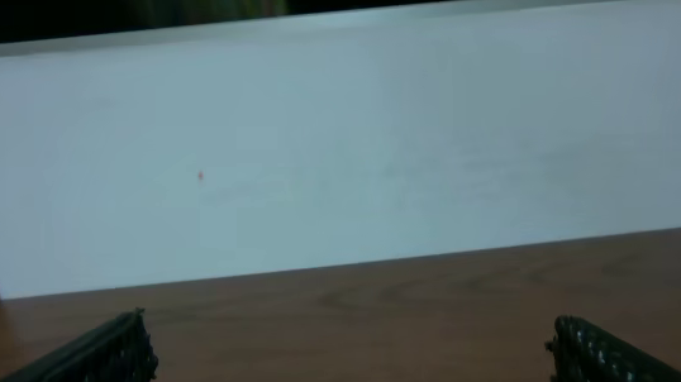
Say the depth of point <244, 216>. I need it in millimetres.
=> 649
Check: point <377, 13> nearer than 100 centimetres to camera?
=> Yes.
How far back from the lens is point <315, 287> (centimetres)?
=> 60.0
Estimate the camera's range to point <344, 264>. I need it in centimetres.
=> 66.7
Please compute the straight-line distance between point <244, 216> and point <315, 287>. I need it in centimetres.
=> 15.9
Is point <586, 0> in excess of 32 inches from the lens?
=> No.
